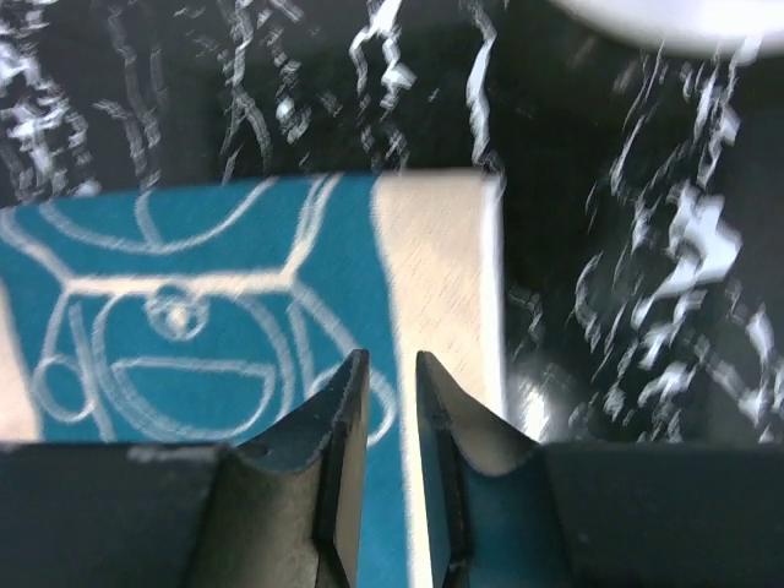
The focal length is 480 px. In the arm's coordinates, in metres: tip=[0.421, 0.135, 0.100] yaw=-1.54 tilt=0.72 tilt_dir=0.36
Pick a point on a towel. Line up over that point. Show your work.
Towel: at (175, 312)
Going straight down, the gripper lands at: (441, 307)
Error right in the image ≈ -0.147 m
Error up in the image ≈ -0.009 m
Image right, in the arm's axes = (cos(yaw), sin(yaw)) = (cos(-1.54), sin(-1.54)) = (0.031, -1.000)
Image up, in the arm's axes = (-sin(yaw), cos(yaw)) = (1.000, 0.031)
Move = error right * image right + error up * image up = -0.147 * (0.031, -1.000) + (-0.009) * (1.000, 0.031) = (-0.014, 0.147) m
Target = tip + move = (0.421, 0.135) + (-0.014, 0.147) = (0.407, 0.282) m
Length of the move = sqrt((-0.014)^2 + 0.147^2) = 0.148 m
Lined up before moving (within 0.02 m)? 0.148 >= 0.02, so no
